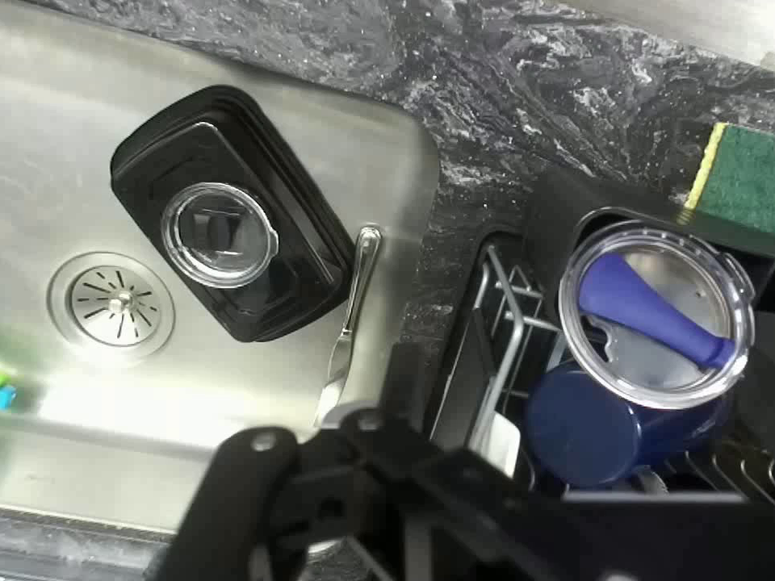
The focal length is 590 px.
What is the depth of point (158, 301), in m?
0.568
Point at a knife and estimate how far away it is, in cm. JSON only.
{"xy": [358, 294], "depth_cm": 56.6}
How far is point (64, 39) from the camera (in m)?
0.473
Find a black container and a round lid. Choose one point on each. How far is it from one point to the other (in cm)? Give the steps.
Black container: at (299, 233), depth ≈ 49.2 cm
Round lid: at (218, 237), depth ≈ 48.2 cm
Gap in the image plane ≈ 6.3 cm
Depth gap = 49.2 − 48.2 = 1.0 cm
Distance = √(gap in the image plane² + depth gap²) = √(6.3² + 1.0²) = 6.4 cm
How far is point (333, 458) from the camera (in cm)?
11.2
